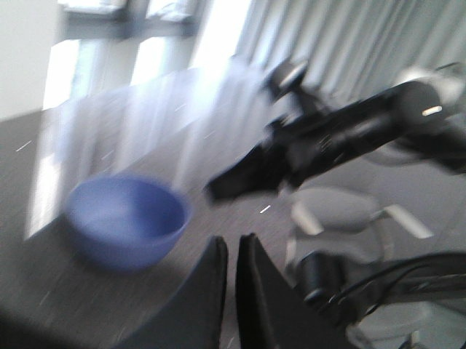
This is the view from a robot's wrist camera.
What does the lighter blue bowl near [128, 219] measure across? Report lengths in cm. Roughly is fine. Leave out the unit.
14

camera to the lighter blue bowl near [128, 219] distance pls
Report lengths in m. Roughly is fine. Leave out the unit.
0.50

